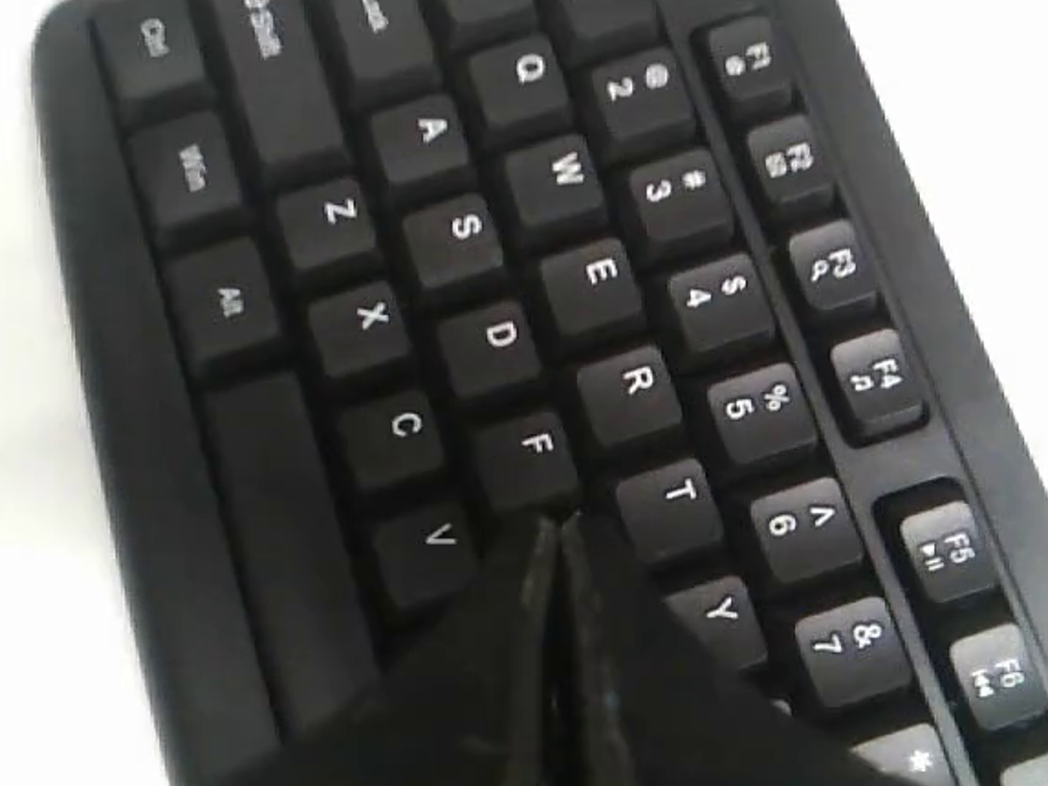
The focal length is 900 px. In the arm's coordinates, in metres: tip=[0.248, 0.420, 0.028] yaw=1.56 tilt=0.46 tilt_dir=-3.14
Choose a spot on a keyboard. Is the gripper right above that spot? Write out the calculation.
Keyboard: at (440, 255)
Spot straight below the gripper: (554, 606)
Error right in the picture ≈ -0.020 m
Error up in the picture ≈ 0.055 m
Picture right, in the arm's axes = (cos(yaw), sin(yaw)) = (cos(1.56), sin(1.56)) = (0.011, 1.000)
Picture up, in the arm's axes = (-sin(yaw), cos(yaw)) = (-1.000, 0.011)
Move = error right × picture right + error up × picture up = -0.020 × (0.011, 1.000) + 0.055 × (-1.000, 0.011) = (-0.055, -0.019) m
New position = tip + move = (0.248, 0.420) + (-0.055, -0.019) = (0.193, 0.401) m
Length of the move = √((-0.055)² + (-0.019)²) = 0.058 m
Lined up (within 0.02 m)? 0.058 ≥ 0.02, so no
